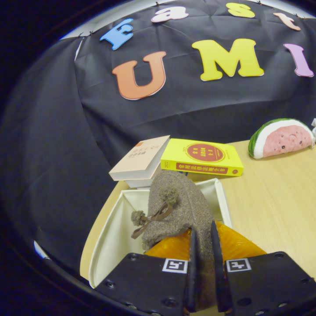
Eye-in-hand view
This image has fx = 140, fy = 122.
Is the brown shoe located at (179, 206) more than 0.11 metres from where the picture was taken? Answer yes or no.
yes
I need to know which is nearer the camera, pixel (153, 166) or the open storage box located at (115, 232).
the open storage box located at (115, 232)
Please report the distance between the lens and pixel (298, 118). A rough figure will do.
0.50 metres
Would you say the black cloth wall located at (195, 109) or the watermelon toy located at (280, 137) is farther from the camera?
the black cloth wall
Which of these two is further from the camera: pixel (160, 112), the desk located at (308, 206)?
pixel (160, 112)
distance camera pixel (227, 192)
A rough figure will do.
0.36 metres
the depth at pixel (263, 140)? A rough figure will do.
0.39 metres
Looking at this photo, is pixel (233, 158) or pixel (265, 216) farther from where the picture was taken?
pixel (233, 158)
